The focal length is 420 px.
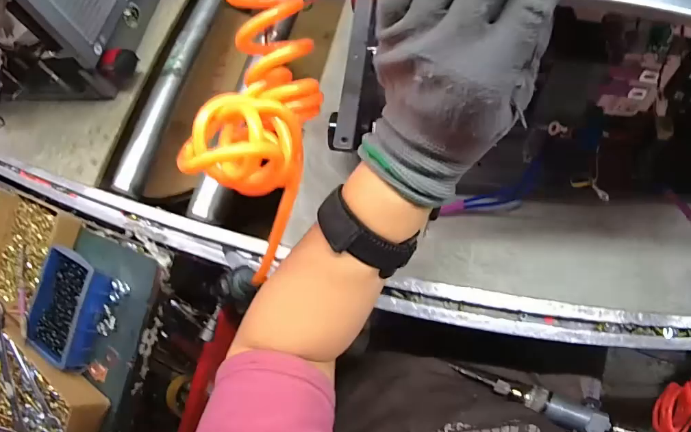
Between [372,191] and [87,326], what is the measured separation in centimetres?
39.2

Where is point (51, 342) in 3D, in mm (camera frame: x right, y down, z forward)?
(-355, 178, 419)

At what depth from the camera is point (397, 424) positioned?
0.452m

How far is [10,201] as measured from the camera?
48.7 centimetres

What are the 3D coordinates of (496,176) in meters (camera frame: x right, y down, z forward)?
(0.168, -0.038, 0.445)

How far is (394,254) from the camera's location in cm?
27.1

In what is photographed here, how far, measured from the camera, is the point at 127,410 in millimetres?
433

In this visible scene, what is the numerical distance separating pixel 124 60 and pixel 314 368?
1.695 ft

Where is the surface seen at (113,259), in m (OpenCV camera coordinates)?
(-0.285, 0.064, 0.470)

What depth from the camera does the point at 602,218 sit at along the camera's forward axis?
0.410 meters

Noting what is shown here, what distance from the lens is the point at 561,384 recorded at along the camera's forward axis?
48.6 cm

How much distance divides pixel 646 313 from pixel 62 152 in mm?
851

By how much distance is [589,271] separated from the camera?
40.1cm

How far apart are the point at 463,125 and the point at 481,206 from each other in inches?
10.33

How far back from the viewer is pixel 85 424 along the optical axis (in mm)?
370

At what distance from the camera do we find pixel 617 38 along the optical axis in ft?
0.843

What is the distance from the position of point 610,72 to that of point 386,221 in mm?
229
